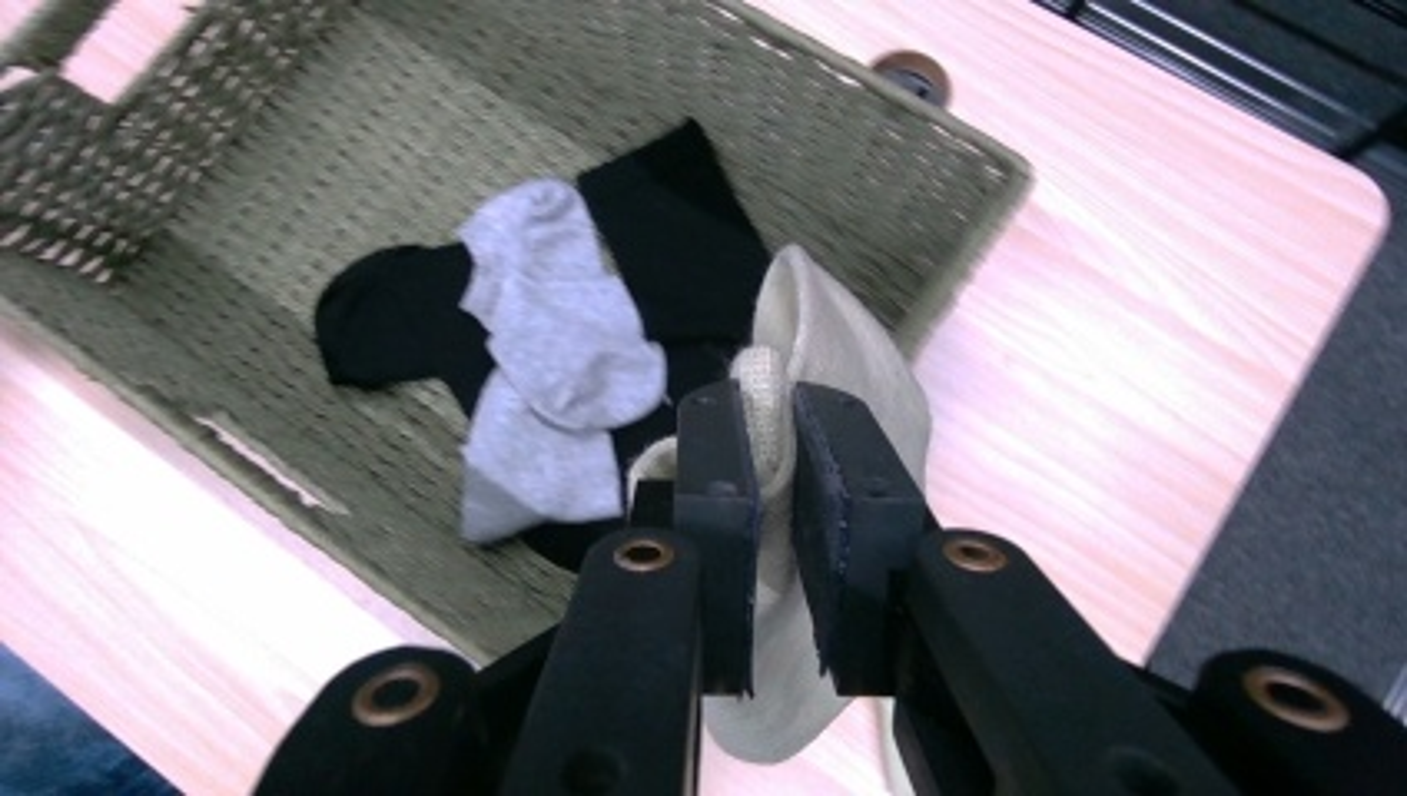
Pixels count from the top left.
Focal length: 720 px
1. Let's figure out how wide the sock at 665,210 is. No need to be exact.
0.07 m
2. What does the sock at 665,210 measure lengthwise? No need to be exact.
0.11 m
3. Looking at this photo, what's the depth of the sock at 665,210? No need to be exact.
0.38 m
